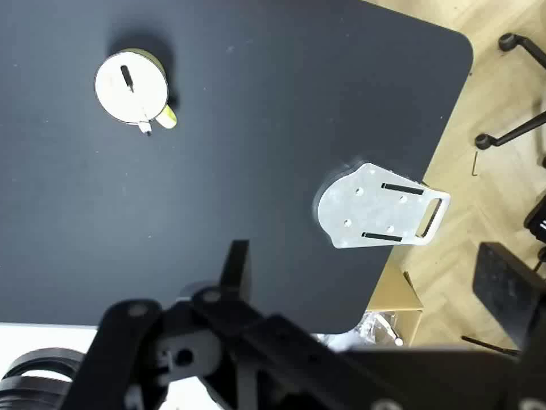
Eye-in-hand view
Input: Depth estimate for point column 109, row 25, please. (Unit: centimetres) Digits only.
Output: 60.8
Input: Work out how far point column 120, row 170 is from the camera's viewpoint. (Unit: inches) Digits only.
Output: 27.9
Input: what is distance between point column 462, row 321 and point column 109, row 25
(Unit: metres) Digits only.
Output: 2.379
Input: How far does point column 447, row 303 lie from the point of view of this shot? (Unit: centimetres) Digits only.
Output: 225.7
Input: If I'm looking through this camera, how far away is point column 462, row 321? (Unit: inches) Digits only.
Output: 92.8
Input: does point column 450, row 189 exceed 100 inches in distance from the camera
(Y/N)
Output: N.
